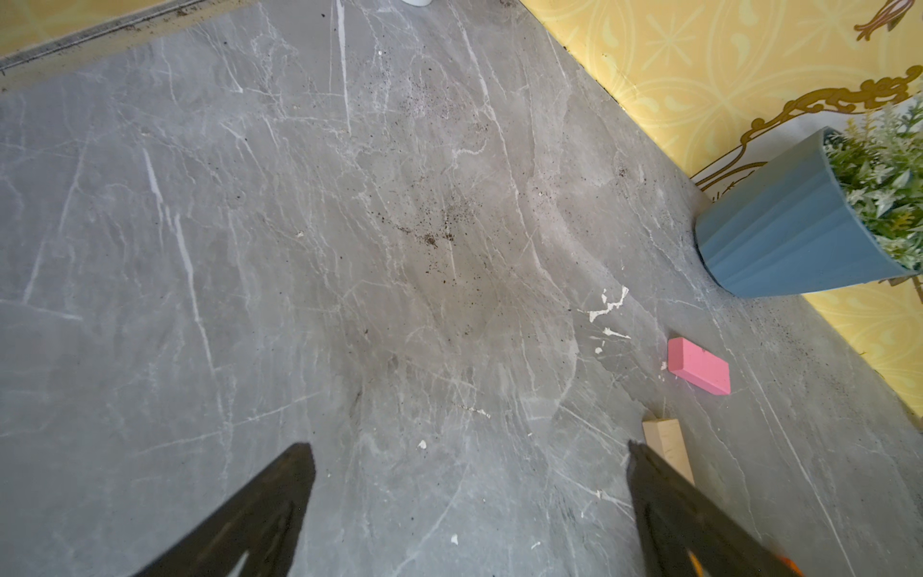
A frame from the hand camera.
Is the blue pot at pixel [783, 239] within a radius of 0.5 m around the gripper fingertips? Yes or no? yes
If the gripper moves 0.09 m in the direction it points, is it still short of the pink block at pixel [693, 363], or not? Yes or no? yes
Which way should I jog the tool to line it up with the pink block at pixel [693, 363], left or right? right
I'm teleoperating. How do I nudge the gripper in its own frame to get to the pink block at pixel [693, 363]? right: 0.201 m / down: 0.101 m / forward: 0.158 m
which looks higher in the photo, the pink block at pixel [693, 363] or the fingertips the pink block at pixel [693, 363]
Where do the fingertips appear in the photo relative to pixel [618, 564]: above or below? above
